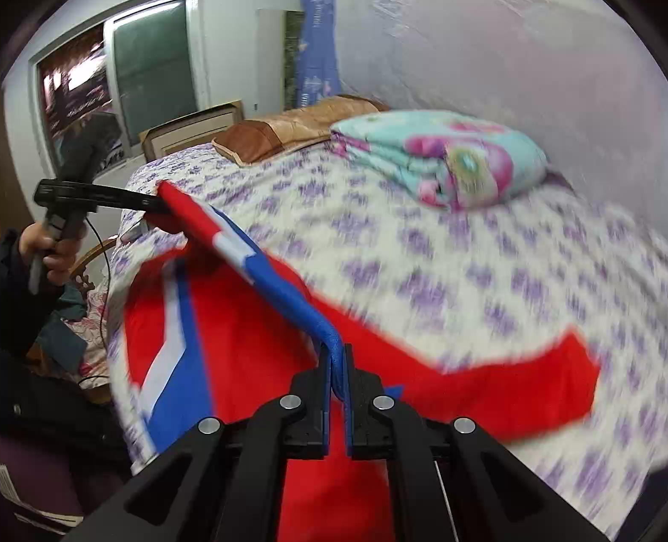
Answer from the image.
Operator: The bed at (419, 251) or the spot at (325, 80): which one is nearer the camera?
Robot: The bed at (419, 251)
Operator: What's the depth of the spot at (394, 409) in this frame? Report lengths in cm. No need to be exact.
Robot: About 7 cm
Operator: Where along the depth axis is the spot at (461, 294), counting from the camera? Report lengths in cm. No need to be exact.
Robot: About 28 cm
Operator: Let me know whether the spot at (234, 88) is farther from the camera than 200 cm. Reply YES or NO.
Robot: NO
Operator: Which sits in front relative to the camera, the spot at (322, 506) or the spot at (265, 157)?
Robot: The spot at (322, 506)
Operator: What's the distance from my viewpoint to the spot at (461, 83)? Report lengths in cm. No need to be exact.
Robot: About 56 cm
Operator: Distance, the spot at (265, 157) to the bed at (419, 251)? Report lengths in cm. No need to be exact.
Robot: About 48 cm
